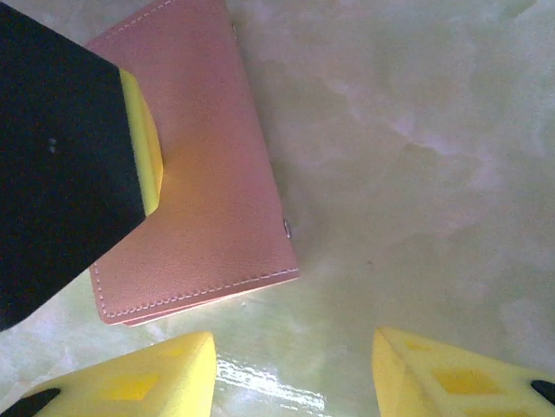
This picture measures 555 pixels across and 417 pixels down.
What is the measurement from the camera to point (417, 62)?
118 mm

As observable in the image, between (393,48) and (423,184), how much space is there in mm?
47

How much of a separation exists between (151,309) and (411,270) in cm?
8.5

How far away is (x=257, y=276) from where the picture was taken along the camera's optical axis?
4.20 inches

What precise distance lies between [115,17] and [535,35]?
0.524 ft

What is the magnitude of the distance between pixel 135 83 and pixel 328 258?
0.078 m

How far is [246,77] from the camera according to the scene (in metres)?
0.126

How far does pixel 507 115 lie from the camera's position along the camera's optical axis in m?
0.109

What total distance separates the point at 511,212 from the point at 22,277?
0.125 m

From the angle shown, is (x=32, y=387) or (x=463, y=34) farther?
(x=32, y=387)

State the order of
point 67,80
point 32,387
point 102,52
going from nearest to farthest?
1. point 67,80
2. point 102,52
3. point 32,387

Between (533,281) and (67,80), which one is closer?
(67,80)

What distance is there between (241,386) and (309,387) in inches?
0.97

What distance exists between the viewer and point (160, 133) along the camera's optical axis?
0.120 m

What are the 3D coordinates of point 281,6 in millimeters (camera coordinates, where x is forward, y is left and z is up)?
(134, -2, 75)

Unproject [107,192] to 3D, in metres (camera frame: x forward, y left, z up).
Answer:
(0.082, 0.038, 0.004)

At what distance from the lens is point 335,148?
0.125 metres

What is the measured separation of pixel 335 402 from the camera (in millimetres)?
119

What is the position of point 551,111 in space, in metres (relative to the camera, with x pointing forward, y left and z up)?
(0.106, -0.083, 0.029)

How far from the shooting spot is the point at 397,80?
0.393 feet

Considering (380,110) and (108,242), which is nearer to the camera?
(108,242)

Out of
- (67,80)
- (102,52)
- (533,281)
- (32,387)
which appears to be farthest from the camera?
(32,387)

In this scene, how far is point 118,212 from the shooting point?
0.085 meters
